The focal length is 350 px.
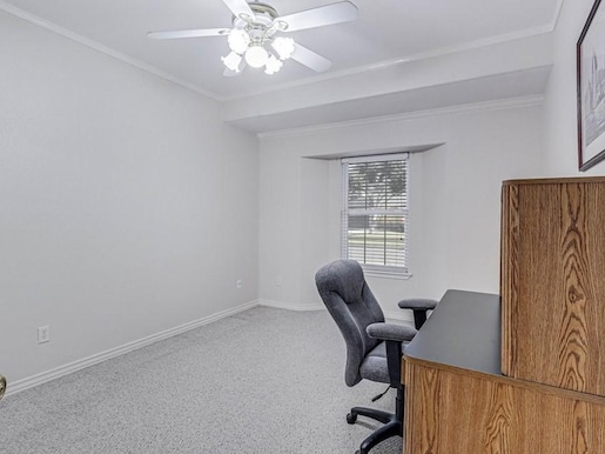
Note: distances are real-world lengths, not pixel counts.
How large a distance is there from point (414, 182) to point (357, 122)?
0.97 m

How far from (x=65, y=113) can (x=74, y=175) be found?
467 mm

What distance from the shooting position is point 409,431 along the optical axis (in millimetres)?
1083

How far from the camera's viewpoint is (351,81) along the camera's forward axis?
134 inches

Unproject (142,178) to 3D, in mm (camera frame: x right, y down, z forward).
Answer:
(-1486, -453, 3227)

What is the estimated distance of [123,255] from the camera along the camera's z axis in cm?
308

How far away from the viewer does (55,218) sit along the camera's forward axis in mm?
2568

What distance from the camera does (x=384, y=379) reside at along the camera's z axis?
1.77 meters

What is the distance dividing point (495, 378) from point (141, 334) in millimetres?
3099

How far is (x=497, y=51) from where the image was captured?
112 inches

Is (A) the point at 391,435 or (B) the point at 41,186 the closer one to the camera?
(A) the point at 391,435

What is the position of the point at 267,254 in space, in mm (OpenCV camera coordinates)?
(-489, 376, 4804)

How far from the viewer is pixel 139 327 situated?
3.22 meters

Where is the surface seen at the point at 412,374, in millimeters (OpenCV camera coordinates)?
(340, 456, 1106)

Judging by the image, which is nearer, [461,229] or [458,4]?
[458,4]

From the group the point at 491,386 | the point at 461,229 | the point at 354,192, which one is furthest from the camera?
the point at 354,192

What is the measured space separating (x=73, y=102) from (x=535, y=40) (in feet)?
11.6

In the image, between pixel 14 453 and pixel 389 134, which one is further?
pixel 389 134

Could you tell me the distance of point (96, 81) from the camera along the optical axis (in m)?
2.84

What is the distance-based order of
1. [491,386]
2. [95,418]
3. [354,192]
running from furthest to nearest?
[354,192], [95,418], [491,386]

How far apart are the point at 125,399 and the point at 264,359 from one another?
1.11 m

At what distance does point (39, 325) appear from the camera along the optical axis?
2483mm

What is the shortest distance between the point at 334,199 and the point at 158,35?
120 inches
